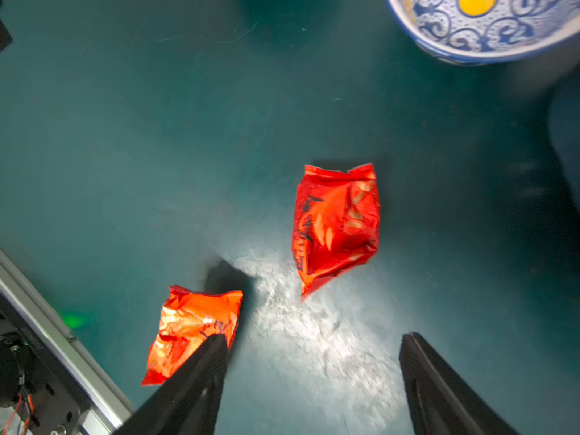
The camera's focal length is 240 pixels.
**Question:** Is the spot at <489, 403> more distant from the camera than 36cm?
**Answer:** No

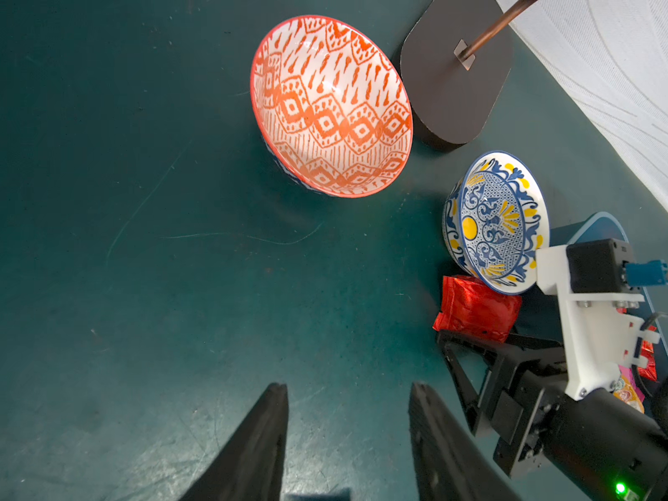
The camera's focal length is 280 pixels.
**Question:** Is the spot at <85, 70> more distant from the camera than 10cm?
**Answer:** Yes

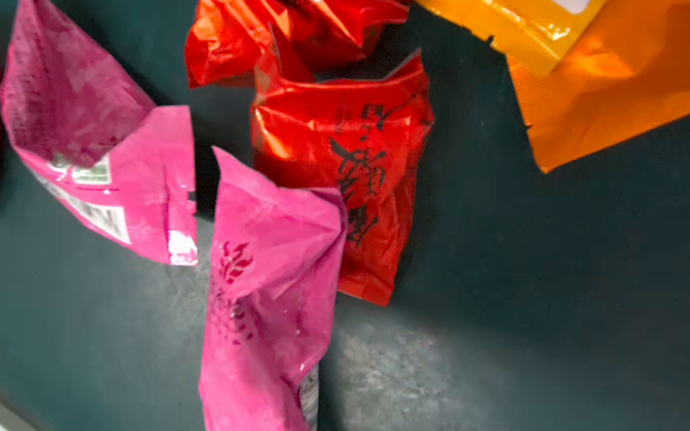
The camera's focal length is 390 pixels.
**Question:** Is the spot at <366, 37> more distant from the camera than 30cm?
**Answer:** No

